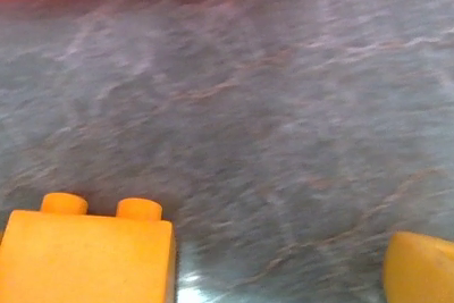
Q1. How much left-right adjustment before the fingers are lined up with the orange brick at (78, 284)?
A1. Left by 0.023m.

